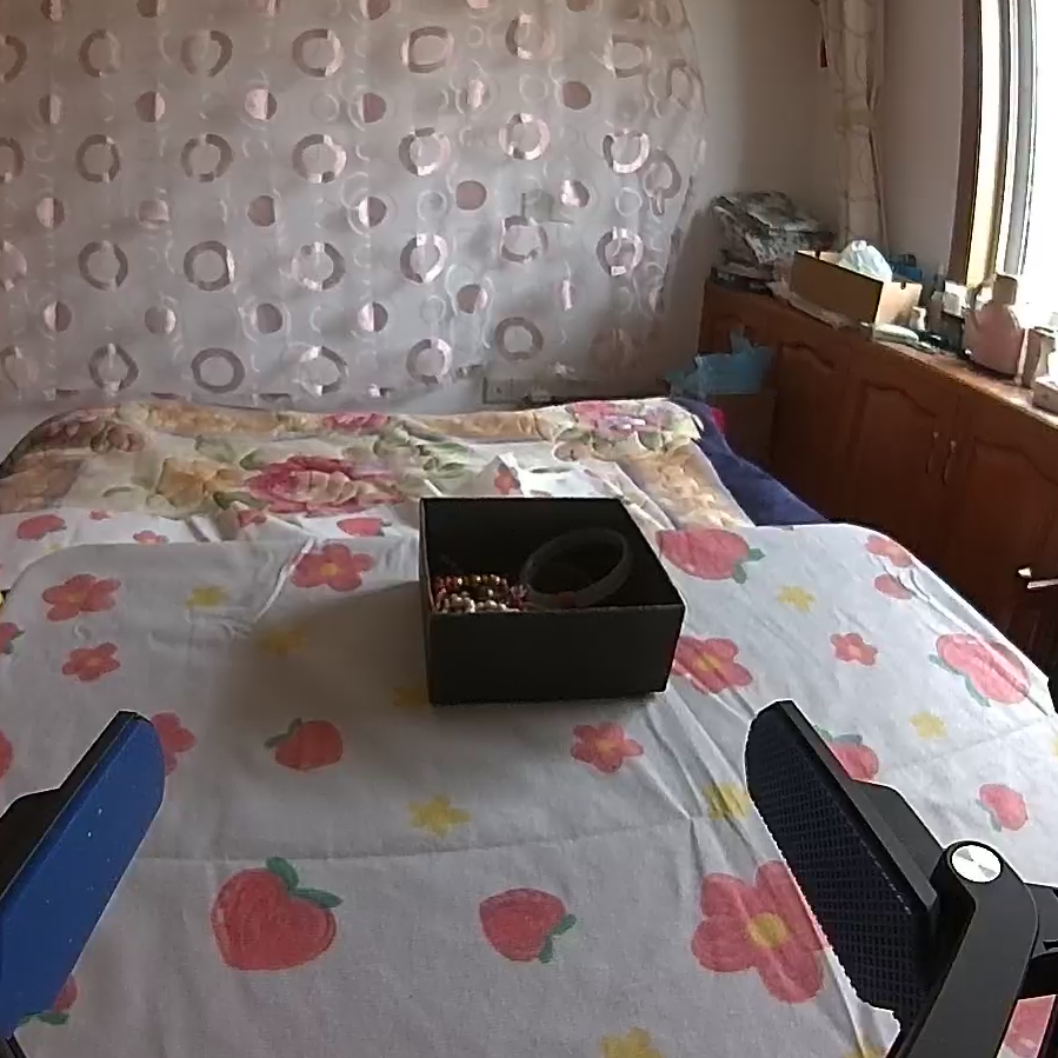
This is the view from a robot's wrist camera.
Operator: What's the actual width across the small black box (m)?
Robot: 0.141
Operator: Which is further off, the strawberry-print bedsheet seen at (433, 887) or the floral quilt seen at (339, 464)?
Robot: floral quilt
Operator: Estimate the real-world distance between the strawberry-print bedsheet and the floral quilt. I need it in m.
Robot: 1.089
